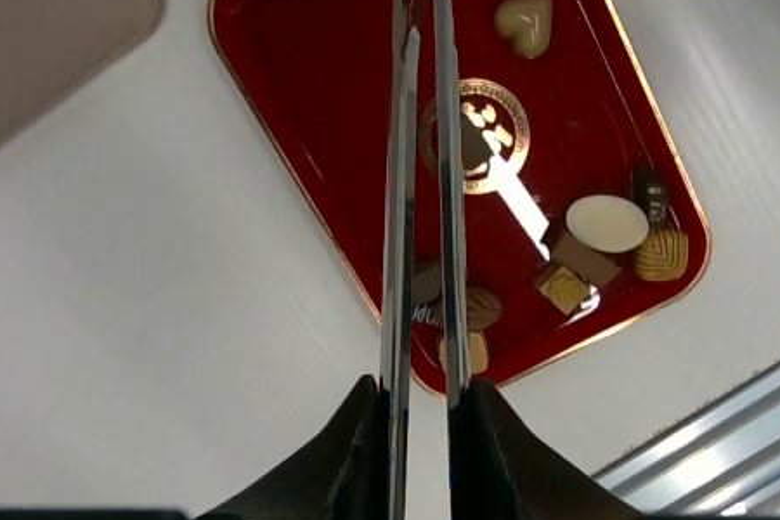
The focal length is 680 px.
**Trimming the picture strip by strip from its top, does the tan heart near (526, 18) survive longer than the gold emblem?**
No

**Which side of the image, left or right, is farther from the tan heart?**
Left

